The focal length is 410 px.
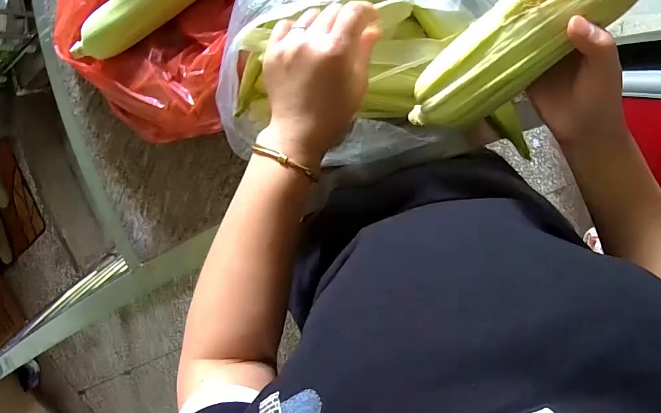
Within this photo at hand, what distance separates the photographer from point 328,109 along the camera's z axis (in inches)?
11.38

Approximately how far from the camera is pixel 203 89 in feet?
1.200

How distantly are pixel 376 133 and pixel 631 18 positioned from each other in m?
0.821

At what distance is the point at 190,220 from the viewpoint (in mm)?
491

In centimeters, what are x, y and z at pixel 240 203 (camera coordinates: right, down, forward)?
(-7.0, -0.4, 31.1)

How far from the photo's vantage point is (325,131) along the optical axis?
297 mm

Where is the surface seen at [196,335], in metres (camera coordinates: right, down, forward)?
(-0.107, 0.095, 0.294)

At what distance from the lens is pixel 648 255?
0.245m

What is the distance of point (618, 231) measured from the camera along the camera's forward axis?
0.853ft

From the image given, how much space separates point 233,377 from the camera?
0.264 metres

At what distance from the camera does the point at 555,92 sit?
0.842ft

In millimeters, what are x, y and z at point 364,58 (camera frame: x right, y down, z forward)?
(23, -118, 310)

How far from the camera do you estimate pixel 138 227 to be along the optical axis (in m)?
0.495
